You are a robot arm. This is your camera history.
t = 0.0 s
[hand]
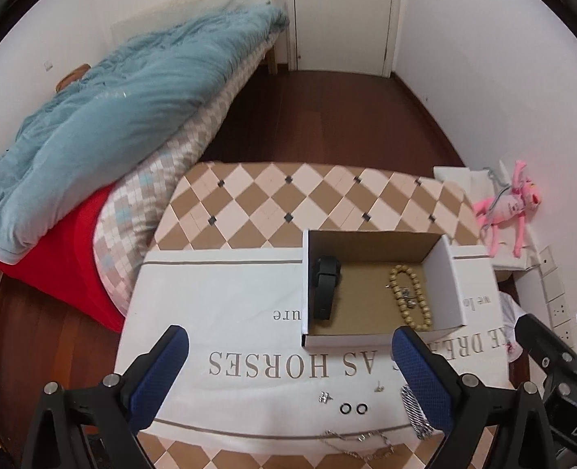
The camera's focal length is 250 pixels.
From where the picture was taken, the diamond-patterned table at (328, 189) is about 16.3 inches away.
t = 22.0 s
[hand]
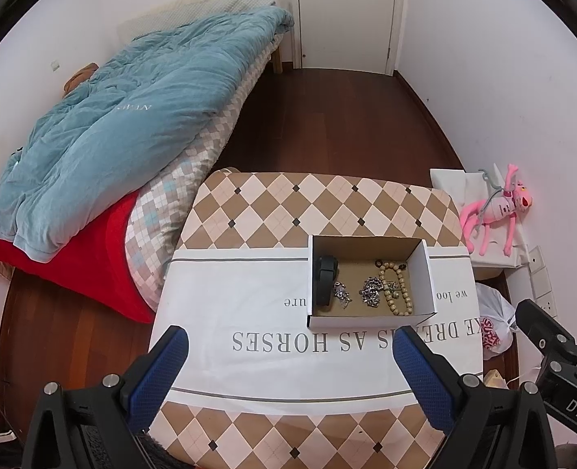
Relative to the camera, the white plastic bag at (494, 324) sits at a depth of 21.7 inches.
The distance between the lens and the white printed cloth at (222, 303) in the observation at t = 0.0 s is 12.1 inches.
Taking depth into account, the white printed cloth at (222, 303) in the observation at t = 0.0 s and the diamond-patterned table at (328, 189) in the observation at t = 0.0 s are 9.8 inches apart.
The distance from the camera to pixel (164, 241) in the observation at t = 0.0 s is 14.4 inches.
